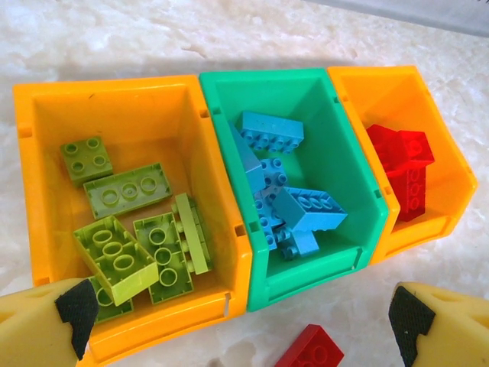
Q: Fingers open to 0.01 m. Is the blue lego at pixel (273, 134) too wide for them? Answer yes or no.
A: yes
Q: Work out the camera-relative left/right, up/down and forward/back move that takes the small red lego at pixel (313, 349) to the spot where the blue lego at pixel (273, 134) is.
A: left 0.027 m, up 0.180 m, forward 0.047 m
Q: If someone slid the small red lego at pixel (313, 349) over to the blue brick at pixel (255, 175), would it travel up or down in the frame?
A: up
